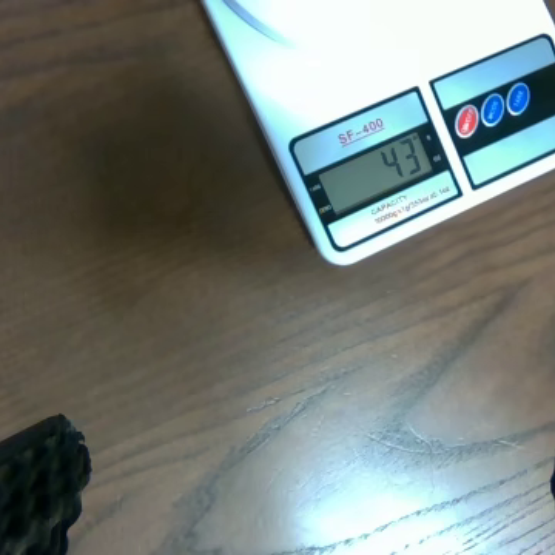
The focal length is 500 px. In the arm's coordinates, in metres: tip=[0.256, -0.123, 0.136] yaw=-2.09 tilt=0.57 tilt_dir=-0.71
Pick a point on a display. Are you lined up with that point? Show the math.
Display: at (393, 164)
Where the gripper would land: (286, 379)
Error right in the image ~ 0.048 m
Error up in the image ~ 0.100 m
Image right, in the arm's axes = (cos(yaw), sin(yaw)) = (cos(-2.09), sin(-2.09)) = (-0.496, -0.868)
Image up, in the arm's axes = (-sin(yaw), cos(yaw)) = (0.868, -0.496)
Move = error right * image right + error up * image up = 0.048 * (-0.496, -0.868) + 0.100 * (0.868, -0.496) = (0.063, -0.091) m
New position = tip + move = (0.256, -0.123) + (0.063, -0.091) = (0.319, -0.214) m
Distance to move = sqrt(0.063**2 + (-0.091)**2) = 0.111 m
Lined up (within 0.02 m)? 0.111 >= 0.02, so no
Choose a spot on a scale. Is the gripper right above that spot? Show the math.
Scale: at (415, 94)
Where the gripper would land: (286, 379)
Error right in the image ~ 0.058 m
Error up in the image ~ 0.133 m
Image right, in the arm's axes = (cos(yaw), sin(yaw)) = (cos(-2.09), sin(-2.09)) = (-0.496, -0.868)
Image up, in the arm's axes = (-sin(yaw), cos(yaw)) = (0.868, -0.496)
Move = error right * image right + error up * image up = 0.058 * (-0.496, -0.868) + 0.133 * (0.868, -0.496) = (0.087, -0.116) m
New position = tip + move = (0.256, -0.123) + (0.087, -0.116) = (0.343, -0.239) m
Distance to move = sqrt(0.087**2 + (-0.116)**2) = 0.145 m
Lined up (within 0.02 m)? 0.145 >= 0.02, so no
